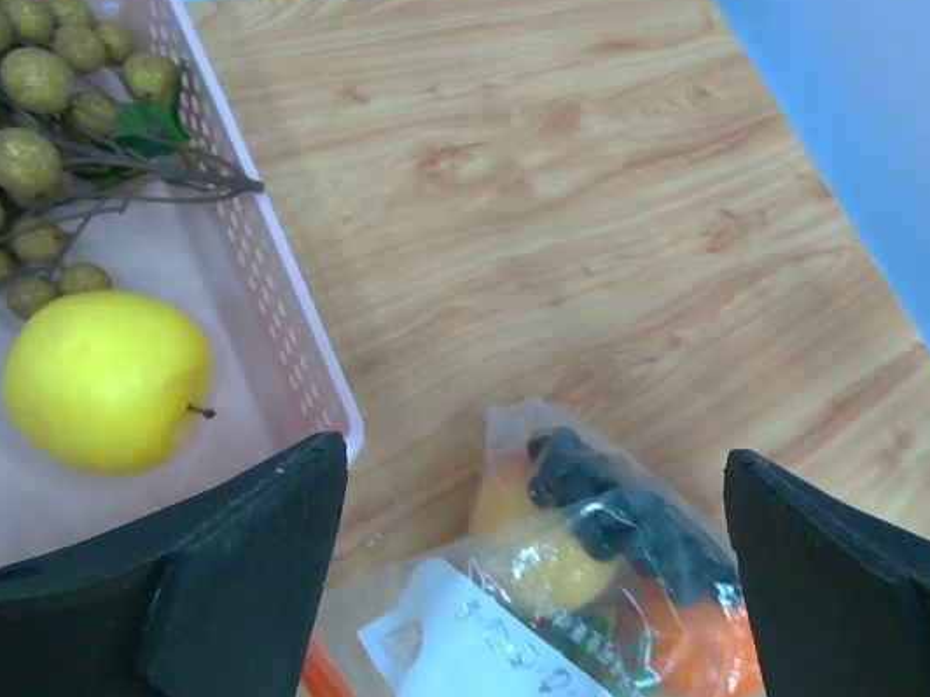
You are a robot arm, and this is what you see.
* **left or right from the jaws to the round yellow fruit at (111, 365):** Left.
* **fingertips to the pink perforated basket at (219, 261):** 30.2 centimeters.
* **tool tip to the round yellow fruit at (111, 365) along axis:** 9.2 centimeters.
